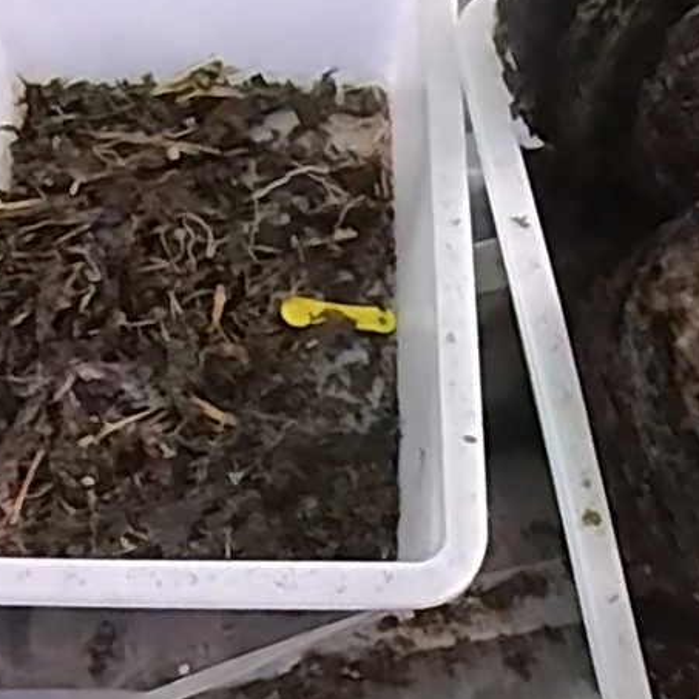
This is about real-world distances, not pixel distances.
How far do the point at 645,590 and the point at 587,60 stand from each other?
0.767ft

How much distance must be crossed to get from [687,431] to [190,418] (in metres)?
0.24

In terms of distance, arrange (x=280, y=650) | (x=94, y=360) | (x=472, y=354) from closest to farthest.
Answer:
(x=472, y=354), (x=280, y=650), (x=94, y=360)

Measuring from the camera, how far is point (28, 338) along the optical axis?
20.70 inches

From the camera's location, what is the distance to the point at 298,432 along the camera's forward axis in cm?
51.8

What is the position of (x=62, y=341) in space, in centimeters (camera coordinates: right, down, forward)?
(-14.6, -0.4, 52.0)

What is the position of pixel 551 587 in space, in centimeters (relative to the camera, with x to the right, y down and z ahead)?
(9.8, 11.6, 50.6)

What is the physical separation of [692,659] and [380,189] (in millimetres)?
287

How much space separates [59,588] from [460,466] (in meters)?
0.16

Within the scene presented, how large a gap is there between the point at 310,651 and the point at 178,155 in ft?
0.93

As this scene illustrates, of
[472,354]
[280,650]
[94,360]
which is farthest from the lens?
[94,360]

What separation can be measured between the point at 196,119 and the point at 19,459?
22.1 centimetres

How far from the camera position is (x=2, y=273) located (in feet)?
1.80

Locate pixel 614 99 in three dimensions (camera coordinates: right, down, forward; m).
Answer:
(0.116, -0.109, 0.463)

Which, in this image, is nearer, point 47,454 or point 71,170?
point 47,454

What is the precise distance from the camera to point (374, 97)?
24.22 inches

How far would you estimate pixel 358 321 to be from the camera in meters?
0.55

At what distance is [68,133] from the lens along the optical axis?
0.59 meters

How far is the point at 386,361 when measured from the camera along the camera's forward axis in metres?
0.55

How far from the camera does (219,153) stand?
0.59 metres

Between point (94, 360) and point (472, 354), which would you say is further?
point (94, 360)

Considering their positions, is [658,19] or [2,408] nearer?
[658,19]

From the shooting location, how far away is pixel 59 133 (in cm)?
58.3
